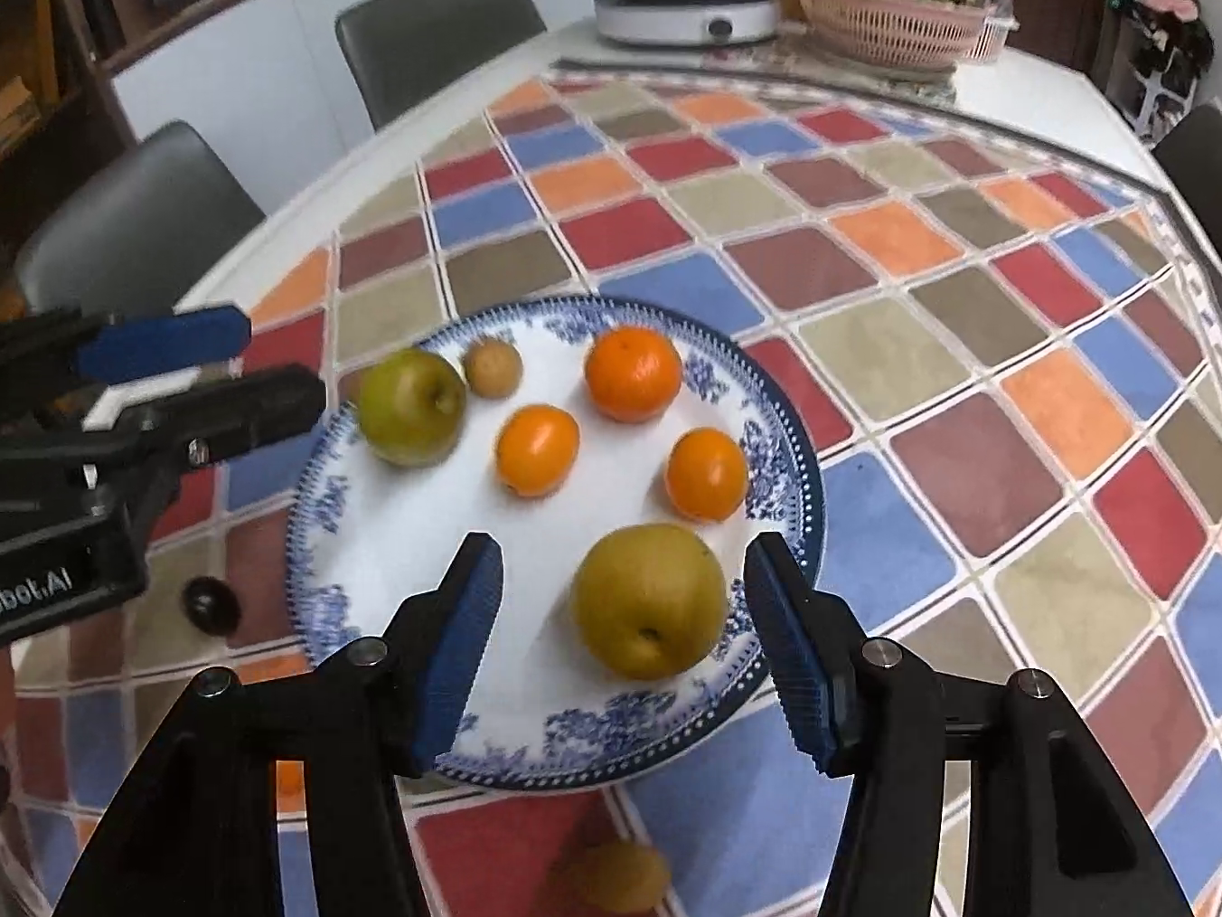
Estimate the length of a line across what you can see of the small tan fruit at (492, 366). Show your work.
Actual size ~ 2.7 cm
Edge pixels: (492, 338), (492, 399)
Apparent size = 399 - 338 = 61 px
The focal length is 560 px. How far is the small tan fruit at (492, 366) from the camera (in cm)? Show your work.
Depth = focal length * actual size / apparent size = 560 * 2.7 / 61 = 24.8 cm
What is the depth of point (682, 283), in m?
0.29
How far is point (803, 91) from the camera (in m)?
0.47
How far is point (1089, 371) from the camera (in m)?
0.23
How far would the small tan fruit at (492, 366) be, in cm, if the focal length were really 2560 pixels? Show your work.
Depth = focal length * actual size / apparent size = 2560 * 2.7 / 61 = 113.3 cm
